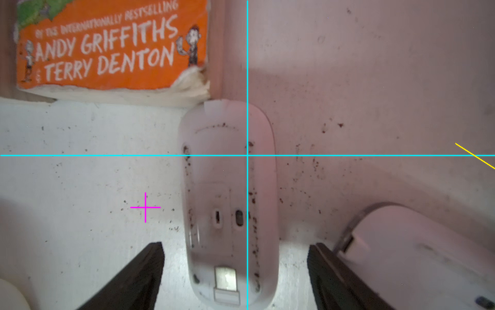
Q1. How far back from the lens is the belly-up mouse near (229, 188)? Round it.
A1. 9 cm.

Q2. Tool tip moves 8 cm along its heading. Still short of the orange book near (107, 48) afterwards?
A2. No.

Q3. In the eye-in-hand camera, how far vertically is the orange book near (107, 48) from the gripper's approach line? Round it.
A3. Up: 9 cm.

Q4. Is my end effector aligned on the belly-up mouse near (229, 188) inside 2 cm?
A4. No.

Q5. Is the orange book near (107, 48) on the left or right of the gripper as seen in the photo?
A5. Left.

